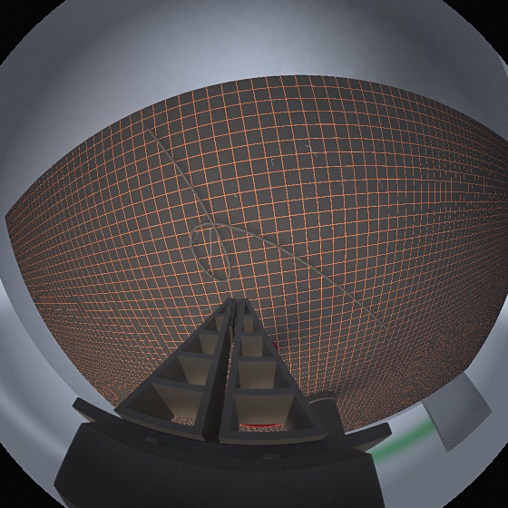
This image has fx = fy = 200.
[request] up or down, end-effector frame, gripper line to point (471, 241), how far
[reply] 26mm up
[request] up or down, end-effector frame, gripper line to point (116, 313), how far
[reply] 105mm down
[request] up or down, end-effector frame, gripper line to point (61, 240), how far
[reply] 24mm up
